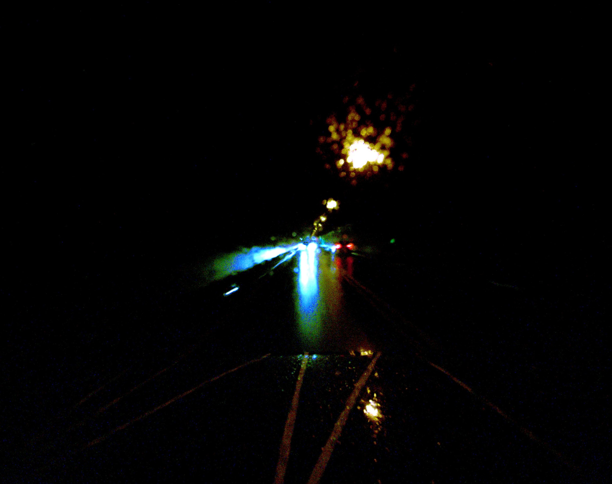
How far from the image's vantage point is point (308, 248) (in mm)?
37233

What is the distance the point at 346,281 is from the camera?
8.67m

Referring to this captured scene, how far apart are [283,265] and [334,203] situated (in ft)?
25.1

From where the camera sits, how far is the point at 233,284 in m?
8.01

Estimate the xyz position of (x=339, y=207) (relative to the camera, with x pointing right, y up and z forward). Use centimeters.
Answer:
(351, 393, 2307)

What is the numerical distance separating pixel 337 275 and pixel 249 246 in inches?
222

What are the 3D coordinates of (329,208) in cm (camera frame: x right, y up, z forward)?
(238, 370, 2239)

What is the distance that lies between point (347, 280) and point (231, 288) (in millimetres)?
4588

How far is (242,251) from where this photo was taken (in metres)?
11.3

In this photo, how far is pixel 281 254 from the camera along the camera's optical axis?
25813 mm

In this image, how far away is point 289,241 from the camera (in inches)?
1565

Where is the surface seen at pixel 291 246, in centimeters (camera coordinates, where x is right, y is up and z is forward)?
(-308, -33, 4186)

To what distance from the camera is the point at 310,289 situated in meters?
7.42

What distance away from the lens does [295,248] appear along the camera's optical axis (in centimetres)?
5105

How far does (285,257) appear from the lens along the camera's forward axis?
21773 mm
